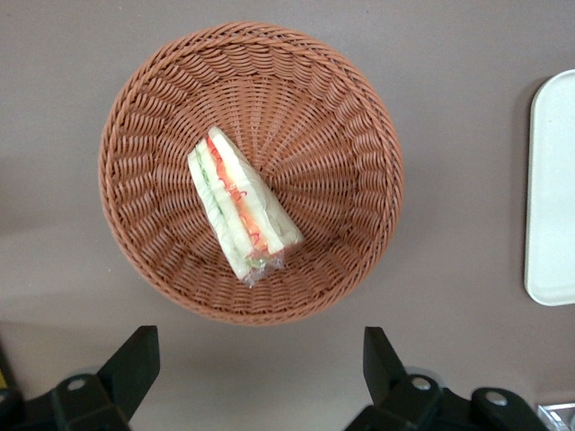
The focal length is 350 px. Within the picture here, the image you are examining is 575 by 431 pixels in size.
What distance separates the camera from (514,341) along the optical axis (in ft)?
1.451

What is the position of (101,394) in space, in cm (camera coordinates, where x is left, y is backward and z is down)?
(5.5, -10.1, 5.1)

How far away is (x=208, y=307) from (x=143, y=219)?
0.117m

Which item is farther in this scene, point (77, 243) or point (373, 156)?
point (77, 243)

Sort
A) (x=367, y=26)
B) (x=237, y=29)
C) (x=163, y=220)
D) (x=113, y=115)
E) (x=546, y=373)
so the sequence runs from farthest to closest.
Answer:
(x=546, y=373)
(x=163, y=220)
(x=367, y=26)
(x=113, y=115)
(x=237, y=29)

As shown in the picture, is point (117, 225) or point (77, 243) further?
point (77, 243)

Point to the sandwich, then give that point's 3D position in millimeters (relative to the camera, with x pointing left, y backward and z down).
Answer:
(241,205), at (41, -296, -13)

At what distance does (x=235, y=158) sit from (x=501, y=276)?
0.344m

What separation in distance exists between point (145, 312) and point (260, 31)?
13.69 inches

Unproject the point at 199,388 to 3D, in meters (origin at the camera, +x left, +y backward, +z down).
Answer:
(0.122, -0.467, 0.227)

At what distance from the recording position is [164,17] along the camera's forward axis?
1.123 ft

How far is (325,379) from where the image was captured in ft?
1.513

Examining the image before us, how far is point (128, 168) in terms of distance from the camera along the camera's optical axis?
34.7 cm

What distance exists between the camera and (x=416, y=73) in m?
0.355

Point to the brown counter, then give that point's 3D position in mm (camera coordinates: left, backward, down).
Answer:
[467, 108], at (-187, -364, -118)

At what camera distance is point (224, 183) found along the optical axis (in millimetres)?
311

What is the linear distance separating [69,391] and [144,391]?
0.040m

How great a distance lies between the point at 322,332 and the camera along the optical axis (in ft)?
1.448

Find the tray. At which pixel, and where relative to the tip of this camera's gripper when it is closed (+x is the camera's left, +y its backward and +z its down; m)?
(550, 189), offset (-0.302, -0.222, -0.087)

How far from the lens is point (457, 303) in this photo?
16.85 inches

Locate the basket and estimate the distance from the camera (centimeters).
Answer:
(292,148), 36.1 centimeters
